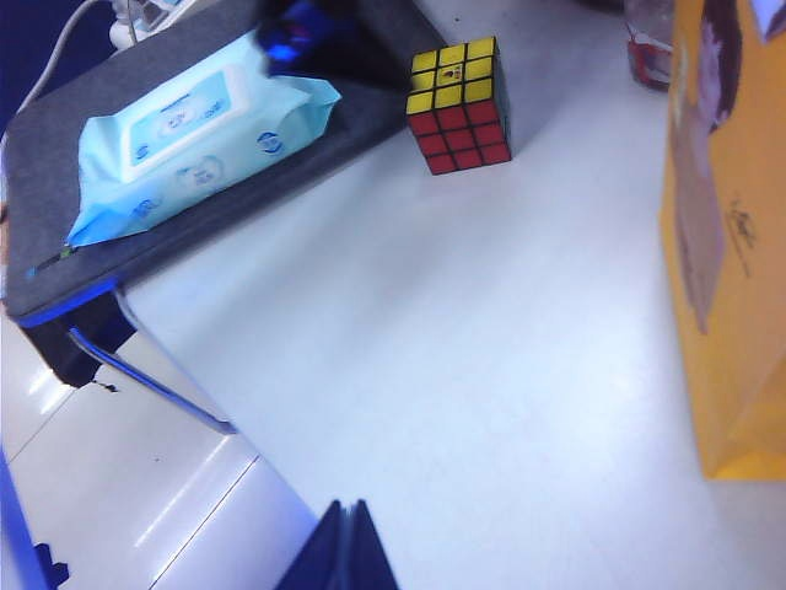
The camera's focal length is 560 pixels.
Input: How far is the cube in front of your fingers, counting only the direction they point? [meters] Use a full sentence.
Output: The forward distance from the fingertips along the approach axis to the cube is 0.298 metres.
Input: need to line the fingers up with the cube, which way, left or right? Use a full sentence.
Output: With the gripper as reference, the cube sits to the right.
